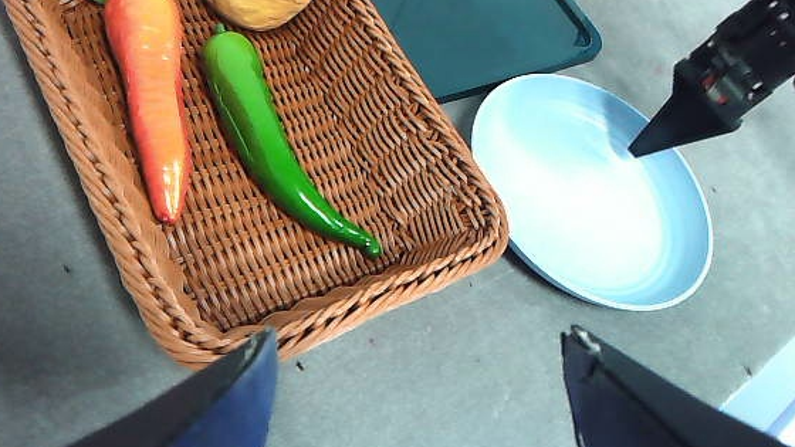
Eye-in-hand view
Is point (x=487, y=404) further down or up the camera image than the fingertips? down
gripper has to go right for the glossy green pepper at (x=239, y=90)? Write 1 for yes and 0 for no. 0
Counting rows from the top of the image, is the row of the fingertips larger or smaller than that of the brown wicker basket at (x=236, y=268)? larger
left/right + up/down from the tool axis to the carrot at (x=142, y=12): left 14.9 cm, up 5.4 cm
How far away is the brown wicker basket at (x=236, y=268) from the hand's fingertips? 22.6 cm
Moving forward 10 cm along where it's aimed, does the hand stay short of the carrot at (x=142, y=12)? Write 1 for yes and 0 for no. 1
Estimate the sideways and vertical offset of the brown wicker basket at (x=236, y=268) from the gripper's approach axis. left 9.7 cm, down 7.1 cm
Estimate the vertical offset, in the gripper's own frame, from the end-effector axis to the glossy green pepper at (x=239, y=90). up 1.4 cm
